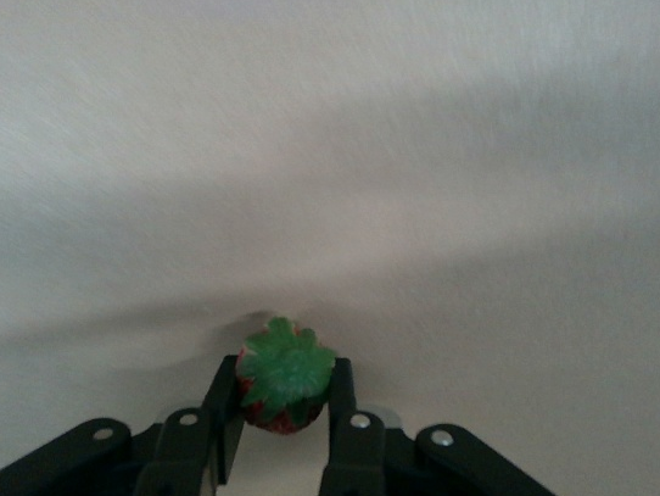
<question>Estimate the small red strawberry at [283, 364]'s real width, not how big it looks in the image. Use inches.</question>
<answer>roughly 1.1 in</answer>
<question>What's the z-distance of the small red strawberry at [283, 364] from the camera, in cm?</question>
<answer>I'd estimate 14.0 cm.</answer>
